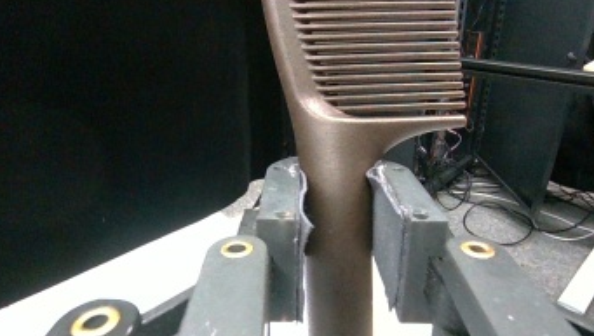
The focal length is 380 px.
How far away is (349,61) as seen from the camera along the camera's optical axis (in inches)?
3.76

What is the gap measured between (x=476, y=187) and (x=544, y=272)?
1.983ft

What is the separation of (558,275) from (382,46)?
1.536 metres

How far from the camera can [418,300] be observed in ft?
0.259

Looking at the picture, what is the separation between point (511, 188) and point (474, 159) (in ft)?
1.229

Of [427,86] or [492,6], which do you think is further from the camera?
[492,6]

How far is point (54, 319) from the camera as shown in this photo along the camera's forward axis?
362 mm

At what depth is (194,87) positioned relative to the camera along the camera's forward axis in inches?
36.13

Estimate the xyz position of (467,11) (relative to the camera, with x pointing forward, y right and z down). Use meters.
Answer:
(1.705, 0.780, -0.716)

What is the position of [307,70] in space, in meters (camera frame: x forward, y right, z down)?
(0.096, 0.003, -0.025)

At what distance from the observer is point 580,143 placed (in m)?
1.471

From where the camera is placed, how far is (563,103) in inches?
48.54

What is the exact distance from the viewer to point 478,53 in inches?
68.65

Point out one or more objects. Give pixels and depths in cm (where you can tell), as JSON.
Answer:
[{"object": "teeth", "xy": [380, 32]}, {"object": "handle", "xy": [337, 176], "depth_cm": 9.7}]

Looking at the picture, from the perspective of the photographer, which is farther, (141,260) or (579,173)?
(579,173)

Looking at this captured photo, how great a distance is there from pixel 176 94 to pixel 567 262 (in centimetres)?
143.0

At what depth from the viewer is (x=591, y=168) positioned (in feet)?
4.885

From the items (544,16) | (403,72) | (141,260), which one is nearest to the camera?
(403,72)
